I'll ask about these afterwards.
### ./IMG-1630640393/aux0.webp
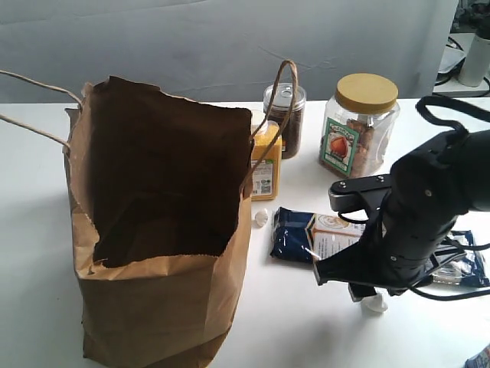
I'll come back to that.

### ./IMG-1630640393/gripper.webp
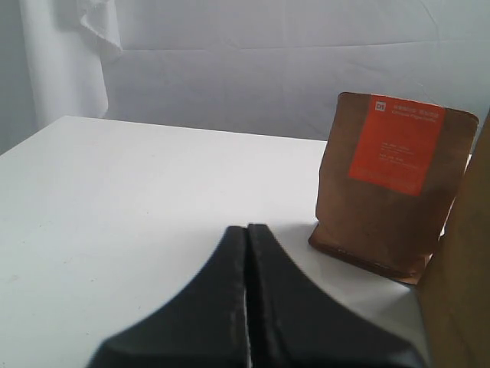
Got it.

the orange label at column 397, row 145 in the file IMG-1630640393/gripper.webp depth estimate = 32.8 cm
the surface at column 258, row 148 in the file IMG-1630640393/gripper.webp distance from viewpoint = 62.3 cm
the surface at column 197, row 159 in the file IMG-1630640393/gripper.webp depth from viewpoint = 58.6 cm
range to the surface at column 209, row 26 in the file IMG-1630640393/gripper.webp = 78.7 cm
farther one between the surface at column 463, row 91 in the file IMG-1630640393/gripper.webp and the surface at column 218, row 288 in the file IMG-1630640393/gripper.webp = The surface at column 463, row 91 in the file IMG-1630640393/gripper.webp
